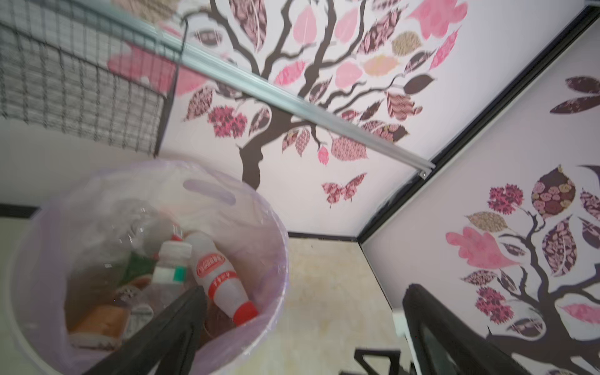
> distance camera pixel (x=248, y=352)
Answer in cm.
19.9 cm
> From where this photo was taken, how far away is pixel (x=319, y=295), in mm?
648 mm
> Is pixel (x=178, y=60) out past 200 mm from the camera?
yep
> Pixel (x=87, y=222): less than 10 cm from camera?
nope
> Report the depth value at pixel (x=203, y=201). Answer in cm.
37.4 cm
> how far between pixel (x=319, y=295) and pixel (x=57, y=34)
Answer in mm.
754 mm
